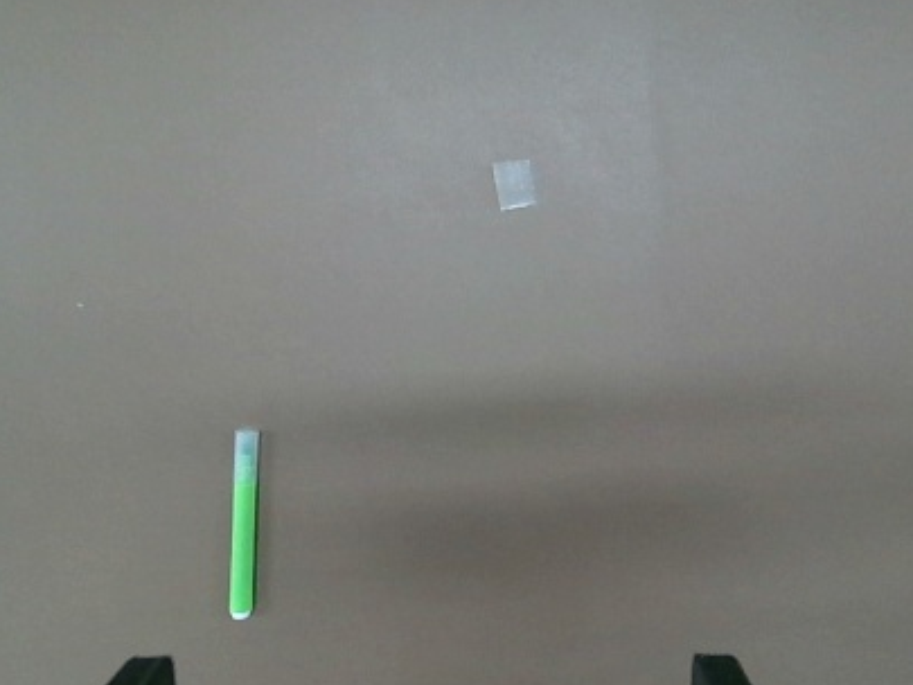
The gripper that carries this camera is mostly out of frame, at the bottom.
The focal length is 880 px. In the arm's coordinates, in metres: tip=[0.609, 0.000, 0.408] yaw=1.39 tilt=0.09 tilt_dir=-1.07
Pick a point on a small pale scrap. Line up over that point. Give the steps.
Small pale scrap: pixel (512, 174)
Where the gripper would land: (519, 346)
Offset right in the picture ≈ -0.002 m
Offset up in the picture ≈ 0.112 m
Picture right, in the arm's axes = (cos(yaw), sin(yaw)) = (cos(1.39), sin(1.39)) = (0.180, 0.984)
Picture up, in the arm's axes = (-sin(yaw), cos(yaw)) = (-0.984, 0.180)
Move = offset right × picture right + offset up × picture up = -0.002 × (0.180, 0.984) + 0.112 × (-0.984, 0.180) = (-0.111, 0.018) m
Target = tip + move = (0.609, 0.000) + (-0.111, 0.018) = (0.498, 0.018) m
Distance to move = √((-0.111)² + 0.018²) = 0.112 m
Lined up before moving (within 0.02 m)? 0.112 ≥ 0.02, so no
